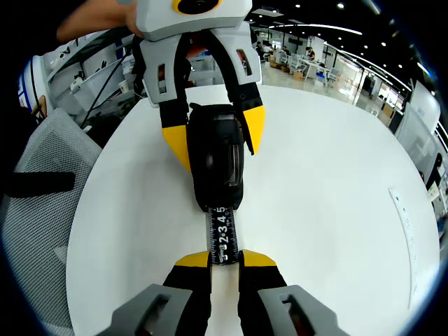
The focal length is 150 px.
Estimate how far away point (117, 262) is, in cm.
11.1
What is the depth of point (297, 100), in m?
0.347
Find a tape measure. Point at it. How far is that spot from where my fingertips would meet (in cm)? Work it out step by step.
Where the fingertips would meet: at (230, 245), depth ≈ 12.5 cm
Tape measure: at (222, 241), depth ≈ 11.9 cm
Forward = object depth - fingertip depth = 11.9 - 12.5 = -0.6 cm
Right of the fingertips ≈ -0.7 cm
Down from the fingertips ≈ -0.7 cm
Distance = √(forward² + right² + down²) = √((-0.6)² + (-0.7)² + (-0.7)²) = 1.2 cm
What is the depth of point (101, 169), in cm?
19.4
